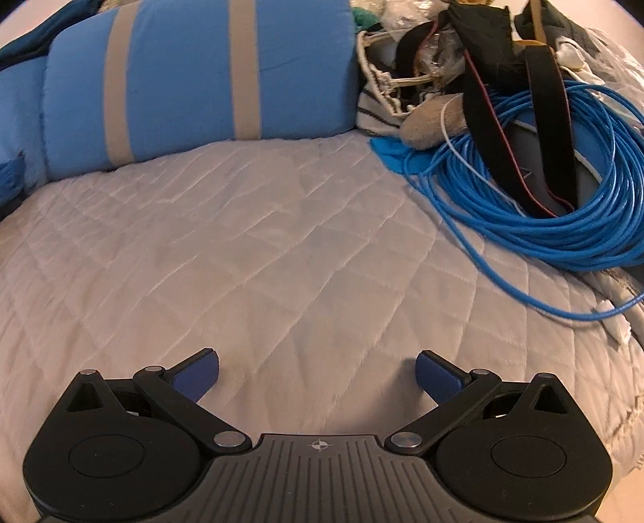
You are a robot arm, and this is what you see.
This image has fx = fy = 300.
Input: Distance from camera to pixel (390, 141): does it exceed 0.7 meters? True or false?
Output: false
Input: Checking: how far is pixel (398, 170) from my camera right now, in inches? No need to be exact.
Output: 14
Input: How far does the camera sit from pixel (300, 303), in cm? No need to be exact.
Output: 18
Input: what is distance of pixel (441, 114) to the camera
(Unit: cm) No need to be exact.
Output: 33
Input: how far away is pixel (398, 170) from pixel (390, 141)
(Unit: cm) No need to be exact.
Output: 9
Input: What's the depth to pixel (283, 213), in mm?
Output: 265
